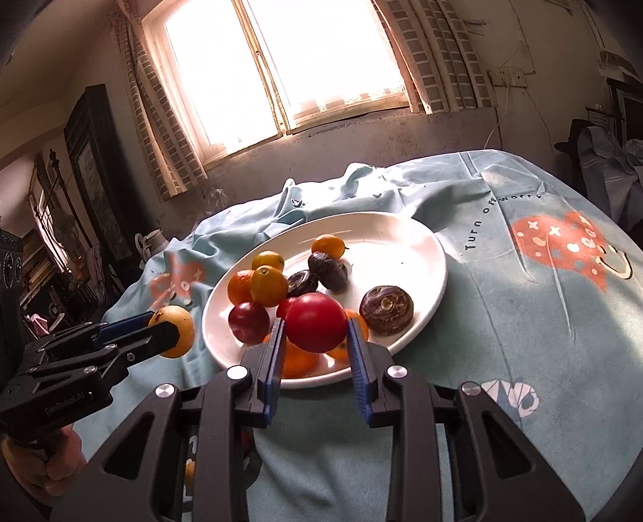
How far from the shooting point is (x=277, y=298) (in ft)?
0.753

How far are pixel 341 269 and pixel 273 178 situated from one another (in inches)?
38.47

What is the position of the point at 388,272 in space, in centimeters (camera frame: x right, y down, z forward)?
(7.1, 1.2, 25.4)

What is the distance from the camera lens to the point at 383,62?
0.732 metres

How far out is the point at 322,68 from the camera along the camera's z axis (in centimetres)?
79.4

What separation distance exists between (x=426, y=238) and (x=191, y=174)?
1.173 m

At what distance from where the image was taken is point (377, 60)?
28.82 inches

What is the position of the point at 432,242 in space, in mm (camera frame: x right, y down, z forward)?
(108, -19, 227)

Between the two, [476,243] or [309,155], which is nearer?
[476,243]

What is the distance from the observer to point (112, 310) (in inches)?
14.30

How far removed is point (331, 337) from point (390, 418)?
0.052 metres

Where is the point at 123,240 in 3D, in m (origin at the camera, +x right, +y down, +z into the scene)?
(-1.321, -0.139, 1.272)

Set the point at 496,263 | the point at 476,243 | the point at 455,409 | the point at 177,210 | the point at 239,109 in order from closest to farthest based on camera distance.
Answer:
the point at 455,409 < the point at 496,263 < the point at 476,243 < the point at 239,109 < the point at 177,210

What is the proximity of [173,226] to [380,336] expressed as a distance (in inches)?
61.66

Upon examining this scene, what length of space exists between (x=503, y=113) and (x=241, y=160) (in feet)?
3.941

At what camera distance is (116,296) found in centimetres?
145.2

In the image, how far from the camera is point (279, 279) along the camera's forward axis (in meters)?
0.231

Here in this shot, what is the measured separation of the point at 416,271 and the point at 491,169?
28.1cm

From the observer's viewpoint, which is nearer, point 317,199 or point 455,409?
point 455,409

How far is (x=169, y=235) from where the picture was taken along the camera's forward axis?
1420mm

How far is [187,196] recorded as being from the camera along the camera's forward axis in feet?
4.069

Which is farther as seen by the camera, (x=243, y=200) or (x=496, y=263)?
(x=243, y=200)

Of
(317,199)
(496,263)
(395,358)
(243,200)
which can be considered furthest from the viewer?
(243,200)
